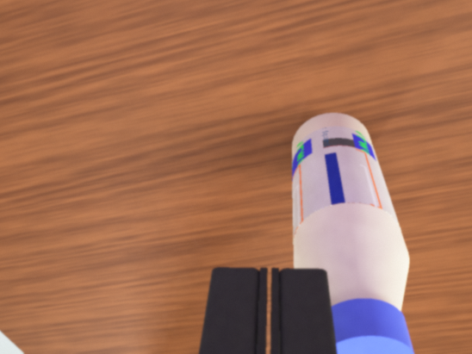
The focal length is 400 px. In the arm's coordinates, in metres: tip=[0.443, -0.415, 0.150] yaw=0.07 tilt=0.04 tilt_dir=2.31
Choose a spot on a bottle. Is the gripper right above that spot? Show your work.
Bottle: at (350, 233)
Going straight down, the gripper lands at: (278, 83)
Error right in the image: about 0.029 m
Error up in the image: about -0.018 m
Image right, in the arm's axes = (cos(yaw), sin(yaw)) = (cos(0.07), sin(0.07)) = (0.998, 0.070)
Image up, in the arm's axes = (-sin(yaw), cos(yaw)) = (-0.070, 0.998)
Move = error right * image right + error up * image up = 0.029 * (0.998, 0.070) + (-0.018) * (-0.070, 0.998) = (0.030, -0.016) m
New position = tip + move = (0.443, -0.415) + (0.030, -0.016) = (0.473, -0.431) m
Distance to move = sqrt(0.030^2 + (-0.016)^2) = 0.034 m
Lined up (within 0.02 m)? 0.034 >= 0.02, so no
